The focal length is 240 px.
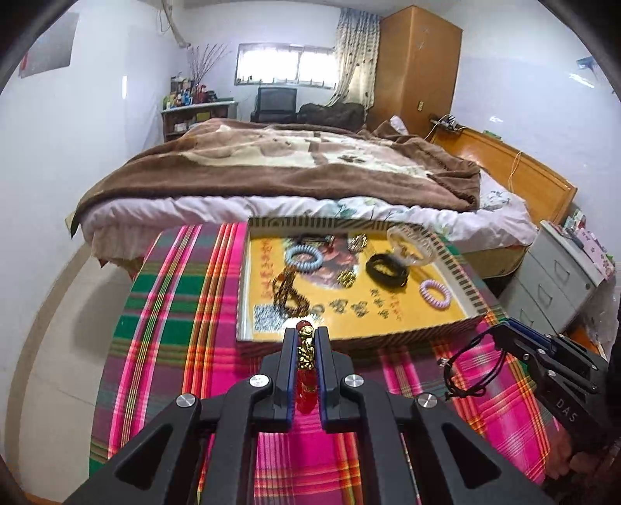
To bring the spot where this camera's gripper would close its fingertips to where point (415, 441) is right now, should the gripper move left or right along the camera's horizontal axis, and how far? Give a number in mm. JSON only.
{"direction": "right", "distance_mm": 34}

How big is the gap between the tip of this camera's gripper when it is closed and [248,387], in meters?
0.060

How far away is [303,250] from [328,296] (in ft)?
0.307

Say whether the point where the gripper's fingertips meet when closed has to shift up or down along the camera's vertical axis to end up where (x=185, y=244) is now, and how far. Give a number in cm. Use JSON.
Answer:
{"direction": "up", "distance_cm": 7.9}

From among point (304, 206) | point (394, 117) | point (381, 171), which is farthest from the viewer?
point (394, 117)

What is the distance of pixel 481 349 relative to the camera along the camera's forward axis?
25.5 cm

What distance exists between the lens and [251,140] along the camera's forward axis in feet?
3.304

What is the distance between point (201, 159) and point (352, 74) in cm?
230.7

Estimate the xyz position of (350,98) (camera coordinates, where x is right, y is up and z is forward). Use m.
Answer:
(0.482, 1.943, 2.130)

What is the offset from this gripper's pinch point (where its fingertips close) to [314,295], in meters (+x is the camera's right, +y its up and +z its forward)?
(0.009, 0.005, 0.169)

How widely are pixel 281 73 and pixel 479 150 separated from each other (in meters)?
2.182

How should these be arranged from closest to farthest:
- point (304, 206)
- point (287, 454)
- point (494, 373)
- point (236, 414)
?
1. point (236, 414)
2. point (287, 454)
3. point (494, 373)
4. point (304, 206)

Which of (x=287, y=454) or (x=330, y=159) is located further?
(x=330, y=159)

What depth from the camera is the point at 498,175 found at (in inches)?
44.54

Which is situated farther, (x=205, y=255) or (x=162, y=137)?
(x=162, y=137)

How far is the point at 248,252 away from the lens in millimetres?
346

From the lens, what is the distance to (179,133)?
6.090 ft

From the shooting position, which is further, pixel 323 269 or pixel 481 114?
pixel 481 114

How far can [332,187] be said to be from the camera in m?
0.704

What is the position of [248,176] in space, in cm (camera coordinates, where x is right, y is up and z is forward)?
(-18.5, 30.0, 69.2)

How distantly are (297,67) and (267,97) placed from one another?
0.560 metres

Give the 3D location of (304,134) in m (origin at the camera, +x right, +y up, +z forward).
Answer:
(-0.024, 0.930, 1.433)

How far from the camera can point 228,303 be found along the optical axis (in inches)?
11.01

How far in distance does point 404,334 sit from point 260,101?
2.690m

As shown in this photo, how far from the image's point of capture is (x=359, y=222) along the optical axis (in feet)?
1.333

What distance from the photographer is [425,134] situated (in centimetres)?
173.7

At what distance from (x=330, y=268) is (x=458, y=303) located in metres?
0.211
